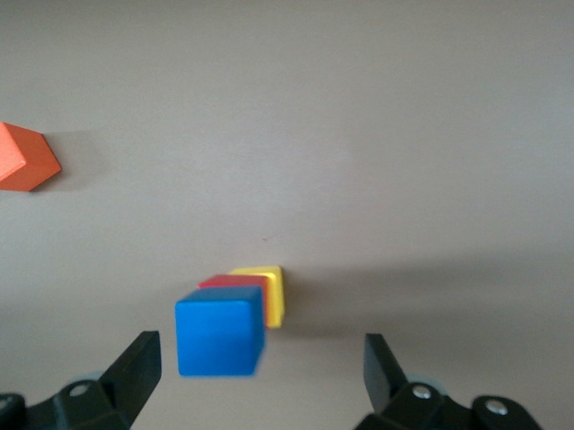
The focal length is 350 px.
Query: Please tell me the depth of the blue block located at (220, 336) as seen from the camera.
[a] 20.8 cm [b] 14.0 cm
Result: a
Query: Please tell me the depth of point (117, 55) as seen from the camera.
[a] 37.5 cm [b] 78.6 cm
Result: a
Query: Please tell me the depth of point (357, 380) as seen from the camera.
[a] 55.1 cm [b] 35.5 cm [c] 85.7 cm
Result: b
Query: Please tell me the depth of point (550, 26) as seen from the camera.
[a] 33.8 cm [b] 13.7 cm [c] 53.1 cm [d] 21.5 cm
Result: a
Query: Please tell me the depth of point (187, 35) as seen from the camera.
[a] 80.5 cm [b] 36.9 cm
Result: b
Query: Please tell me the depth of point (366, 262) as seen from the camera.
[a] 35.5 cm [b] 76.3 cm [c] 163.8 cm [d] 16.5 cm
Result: a
